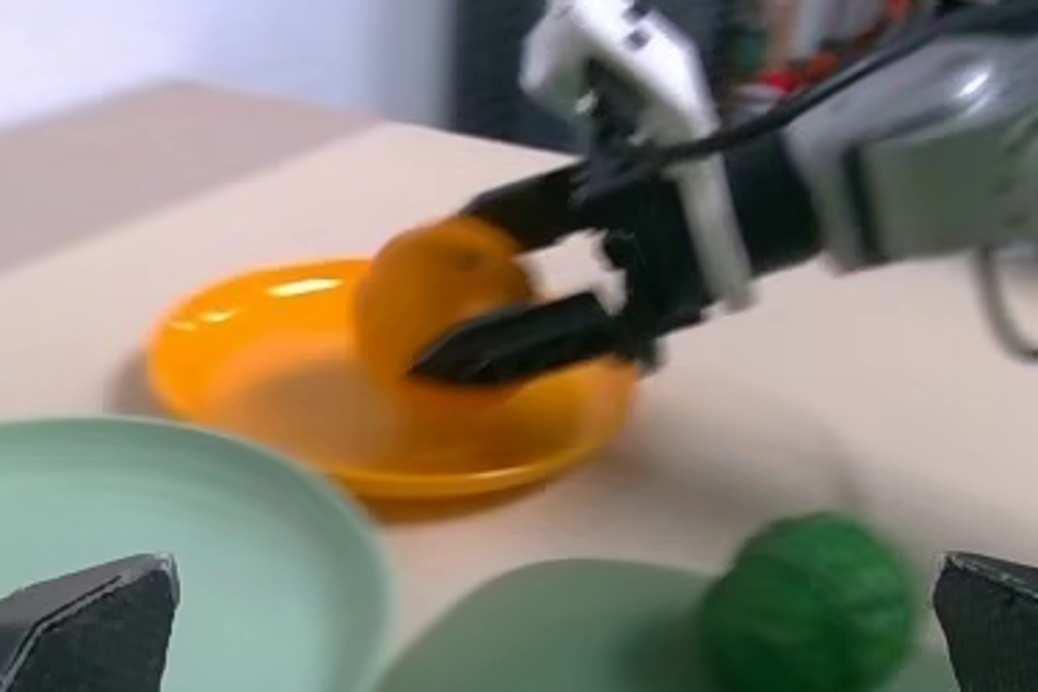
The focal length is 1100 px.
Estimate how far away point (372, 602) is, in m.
0.32
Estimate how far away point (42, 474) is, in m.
0.38
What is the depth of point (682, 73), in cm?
34.5
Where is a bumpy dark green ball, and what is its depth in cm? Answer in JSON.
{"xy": [809, 618], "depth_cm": 27.9}
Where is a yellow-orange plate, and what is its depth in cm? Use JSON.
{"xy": [250, 355], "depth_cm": 47.3}
